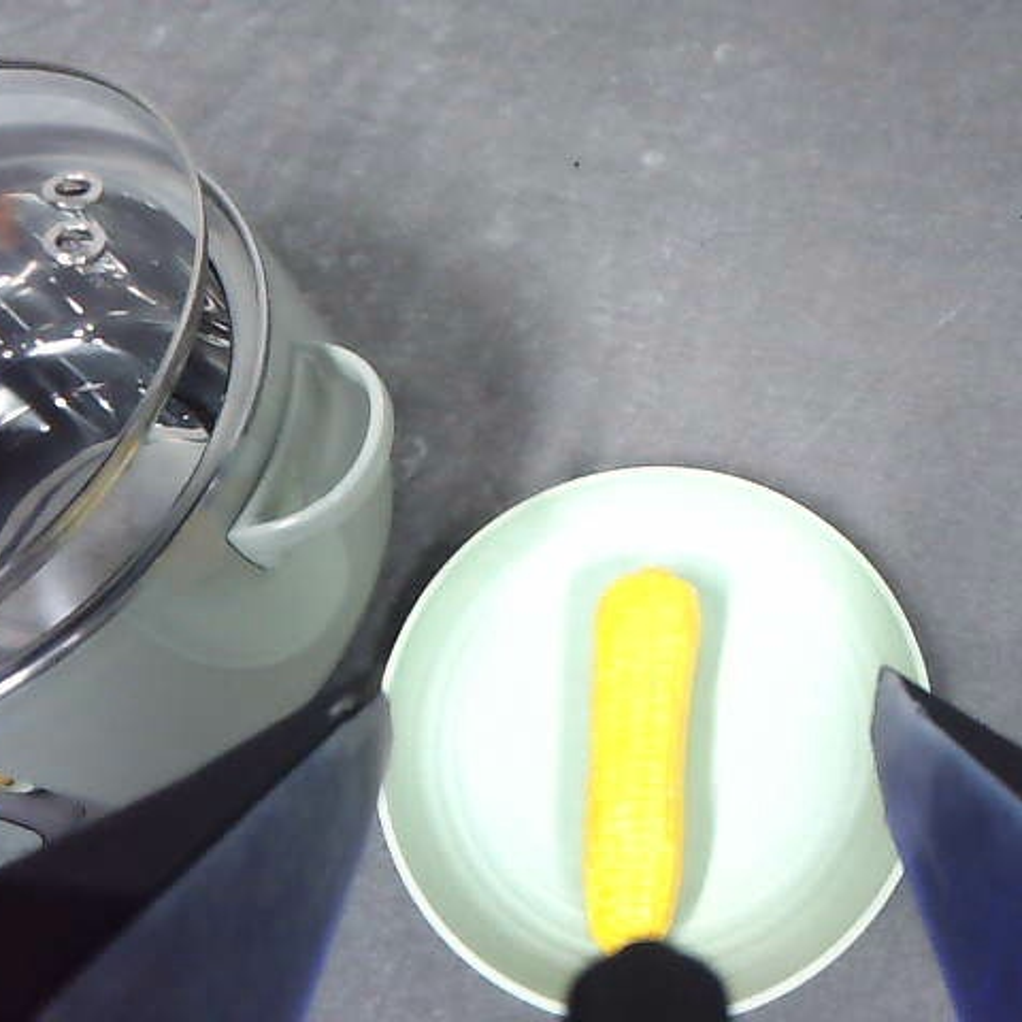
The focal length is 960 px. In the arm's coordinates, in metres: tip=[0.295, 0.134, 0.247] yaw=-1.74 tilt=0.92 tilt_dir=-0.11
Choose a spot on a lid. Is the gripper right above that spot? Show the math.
Lid: pixel (69, 243)
Spot straight below the gripper: (675, 921)
Gap right in the picture ≈ -0.233 m
Gap up in the picture ≈ 0.238 m
Picture right, in the arm's axes = (cos(yaw), sin(yaw)) = (cos(-1.74), sin(-1.74)) = (-0.168, -0.986)
Picture up, in the arm's axes = (-sin(yaw), cos(yaw)) = (0.986, -0.168)
Move = gap right * picture right + gap up * picture up = -0.233 * (-0.168, -0.986) + 0.238 * (0.986, -0.168) = (0.274, 0.190) m
New position = tip + move = (0.295, 0.134) + (0.274, 0.190) = (0.569, 0.324) m
Length of the move = sqrt(0.274^2 + 0.190^2) = 0.333 m
Lined up (within 0.02 m)? 0.333 >= 0.02, so no
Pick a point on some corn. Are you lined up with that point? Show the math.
Corn: pixel (650, 607)
Spot straight below the gripper: (675, 921)
Gap right in the picture ≈ -0.007 m
Gap up in the picture ≈ 0.101 m
Picture right, in the arm's axes = (cos(yaw), sin(yaw)) = (cos(-1.74), sin(-1.74)) = (-0.168, -0.986)
Picture up, in the arm's axes = (-sin(yaw), cos(yaw)) = (0.986, -0.168)
Move = gap right * picture right + gap up * picture up = -0.007 * (-0.168, -0.986) + 0.101 * (0.986, -0.168) = (0.101, -0.010) m
New position = tip + move = (0.295, 0.134) + (0.101, -0.010) = (0.396, 0.124) m
Length of the move = sqrt(0.101^2 + (-0.010)^2) = 0.101 m
Lined up (within 0.02 m)? 0.101 >= 0.02, so no
